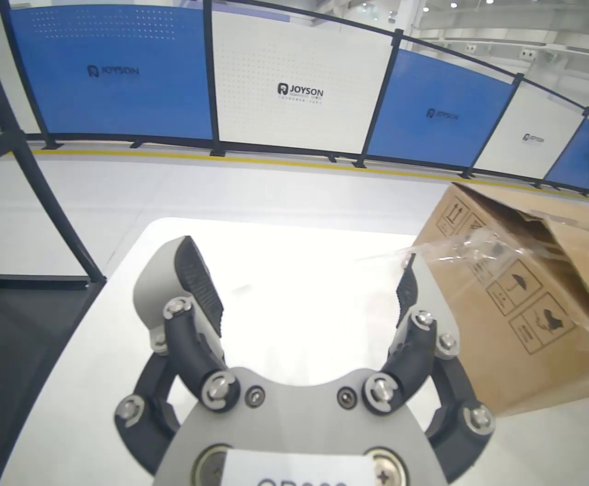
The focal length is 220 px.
What distance is the spot at pixel (137, 222) from the camera at? A rough figure will do.
Answer:
Close to 124 cm.
The spot at pixel (327, 159) is how far from the camera? A rough figure will do.
Answer:
The spot at pixel (327, 159) sits about 238 cm away.
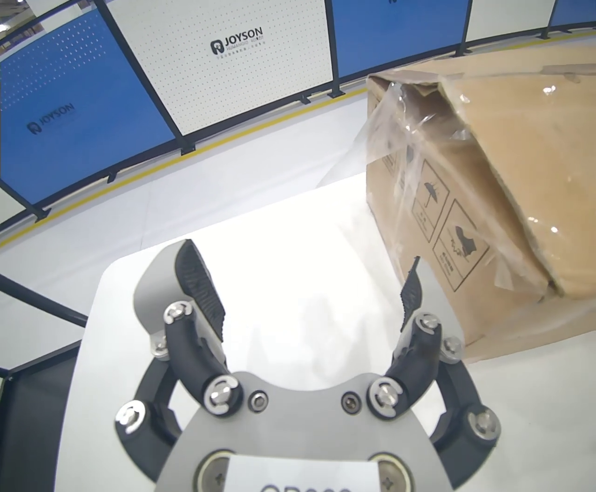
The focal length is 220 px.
What distance is the spot at pixel (336, 212) from the camera at? A rough figure will do.
Answer:
Close to 34 cm.
The spot at pixel (213, 106) is how far from the camera? A rough figure will do.
Answer:
The spot at pixel (213, 106) sits about 182 cm away.
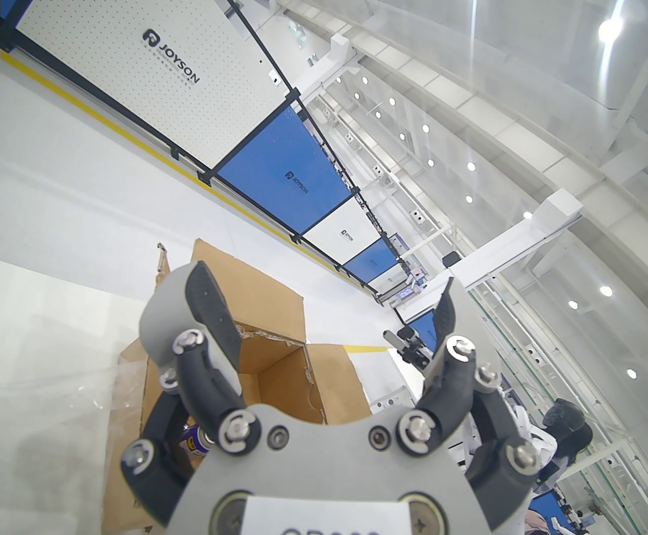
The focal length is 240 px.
What distance is the spot at pixel (250, 189) from the camera at? A rough figure will do.
Answer:
Close to 257 cm.
The spot at pixel (300, 267) is how far from the camera? A rough figure will do.
Answer:
The spot at pixel (300, 267) sits about 317 cm away.
